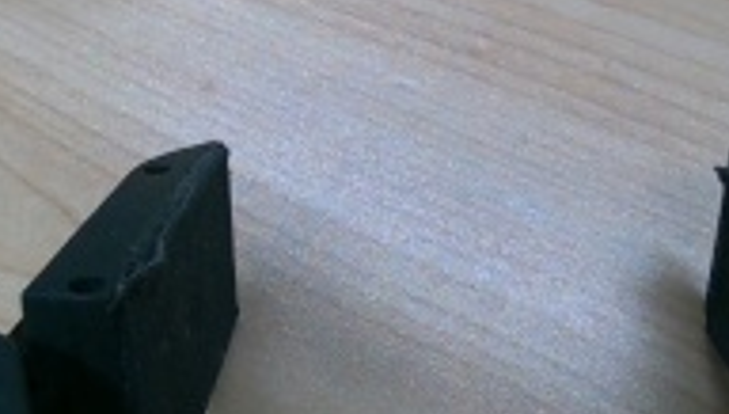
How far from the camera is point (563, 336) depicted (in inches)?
4.11

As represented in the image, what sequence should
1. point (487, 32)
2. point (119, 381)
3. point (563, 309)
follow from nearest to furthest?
point (119, 381)
point (563, 309)
point (487, 32)

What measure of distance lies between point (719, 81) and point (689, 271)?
3.2 centimetres

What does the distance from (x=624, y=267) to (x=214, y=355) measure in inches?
2.11

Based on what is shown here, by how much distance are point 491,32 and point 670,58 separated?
28mm

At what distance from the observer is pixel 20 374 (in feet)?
0.210

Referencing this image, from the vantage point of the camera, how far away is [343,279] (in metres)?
0.109

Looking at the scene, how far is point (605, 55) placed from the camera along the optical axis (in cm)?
12.4

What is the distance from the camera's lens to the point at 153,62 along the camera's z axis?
0.416 feet

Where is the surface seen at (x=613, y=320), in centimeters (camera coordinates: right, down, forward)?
(3.2, 1.5, 10.5)

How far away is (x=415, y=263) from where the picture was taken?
0.361ft

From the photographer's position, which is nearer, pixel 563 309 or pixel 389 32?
pixel 563 309

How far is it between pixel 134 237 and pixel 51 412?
16 millimetres

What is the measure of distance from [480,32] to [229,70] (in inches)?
1.53

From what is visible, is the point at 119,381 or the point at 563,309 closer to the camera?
the point at 119,381

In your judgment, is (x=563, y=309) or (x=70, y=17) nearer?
(x=563, y=309)

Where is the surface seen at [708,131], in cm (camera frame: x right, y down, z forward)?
(5.0, -1.1, 11.7)

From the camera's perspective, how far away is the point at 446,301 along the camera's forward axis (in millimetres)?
107

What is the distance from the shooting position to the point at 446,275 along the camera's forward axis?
0.109 metres

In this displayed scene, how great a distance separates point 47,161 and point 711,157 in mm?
95

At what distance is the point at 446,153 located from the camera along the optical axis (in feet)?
0.385

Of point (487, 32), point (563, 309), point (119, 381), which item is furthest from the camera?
point (487, 32)

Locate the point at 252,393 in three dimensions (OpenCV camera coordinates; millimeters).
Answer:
(-14, 23, 103)
